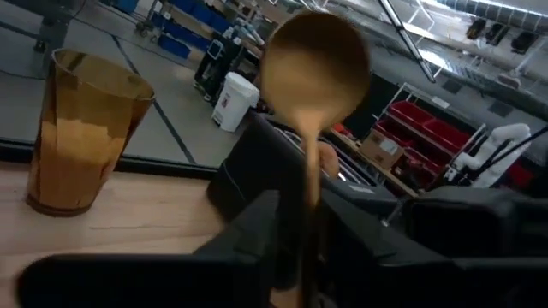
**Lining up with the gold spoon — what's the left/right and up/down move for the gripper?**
right: 0.3 inches, then up: 2.1 inches

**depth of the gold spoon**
around 4.8 inches

